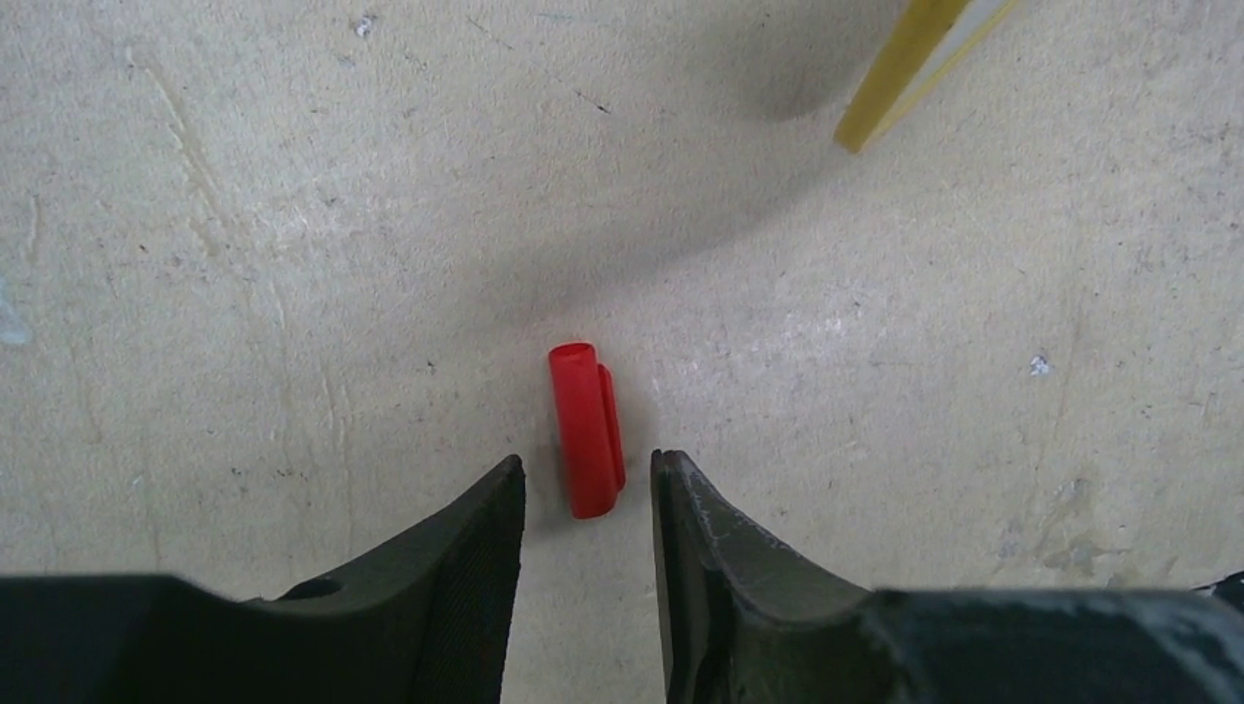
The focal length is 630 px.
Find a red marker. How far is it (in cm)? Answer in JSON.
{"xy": [581, 374], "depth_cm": 14.4}
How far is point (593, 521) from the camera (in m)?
0.165
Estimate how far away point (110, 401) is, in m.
0.138
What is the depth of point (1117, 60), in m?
0.154
